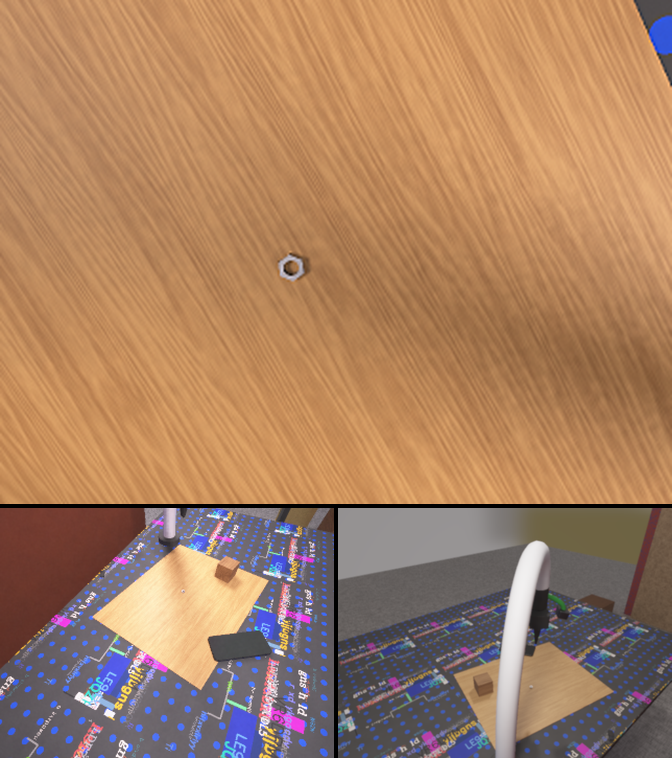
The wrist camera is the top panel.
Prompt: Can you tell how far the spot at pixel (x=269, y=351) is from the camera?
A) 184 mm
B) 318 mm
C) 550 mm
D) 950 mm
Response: B

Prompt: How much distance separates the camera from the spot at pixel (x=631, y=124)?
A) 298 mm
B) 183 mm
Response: A

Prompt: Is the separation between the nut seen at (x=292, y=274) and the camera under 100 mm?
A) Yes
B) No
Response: B

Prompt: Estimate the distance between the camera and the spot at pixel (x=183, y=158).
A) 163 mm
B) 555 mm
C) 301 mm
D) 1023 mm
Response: C

